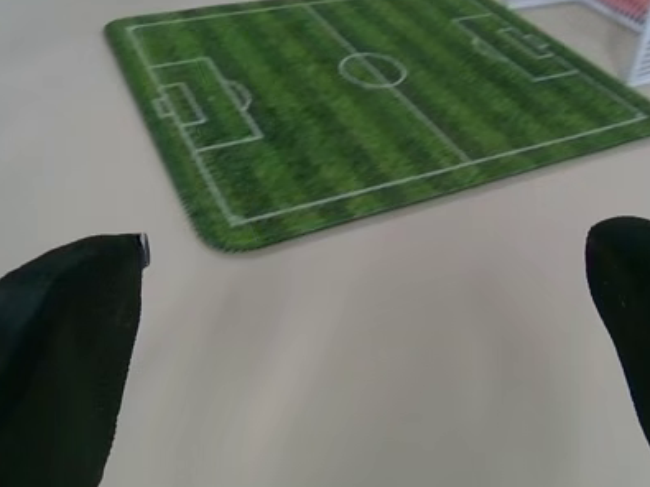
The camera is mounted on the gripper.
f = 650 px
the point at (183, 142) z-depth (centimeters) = 27.7
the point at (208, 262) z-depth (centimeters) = 22.7
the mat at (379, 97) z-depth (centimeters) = 31.3
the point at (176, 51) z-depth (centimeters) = 33.8
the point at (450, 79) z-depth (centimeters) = 32.9
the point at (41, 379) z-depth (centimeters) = 6.9
